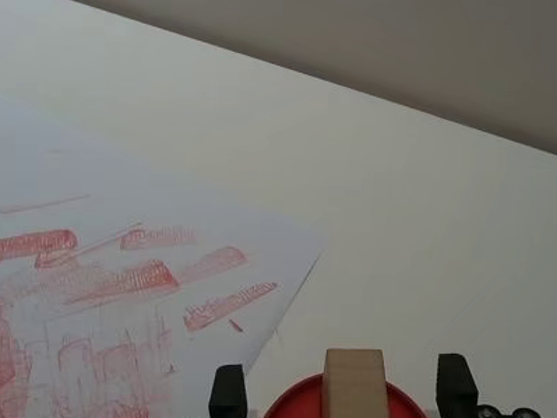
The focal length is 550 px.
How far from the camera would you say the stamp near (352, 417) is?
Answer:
154 mm.
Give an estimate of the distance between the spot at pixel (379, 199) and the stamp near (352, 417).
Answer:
142 mm.
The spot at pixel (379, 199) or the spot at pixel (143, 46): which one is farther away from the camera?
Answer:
The spot at pixel (143, 46).
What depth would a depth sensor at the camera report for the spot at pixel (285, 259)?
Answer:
253 mm.
